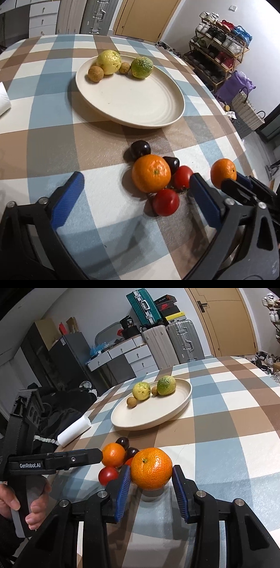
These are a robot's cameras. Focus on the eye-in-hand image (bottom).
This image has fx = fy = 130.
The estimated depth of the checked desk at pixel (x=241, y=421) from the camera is 16 centimetres.
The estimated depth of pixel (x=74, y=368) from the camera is 189 centimetres.
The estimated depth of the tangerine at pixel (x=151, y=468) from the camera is 11 centimetres.
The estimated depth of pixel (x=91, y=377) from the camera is 203 centimetres.
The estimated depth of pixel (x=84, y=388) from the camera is 109 centimetres.
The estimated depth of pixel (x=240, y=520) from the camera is 4 centimetres.
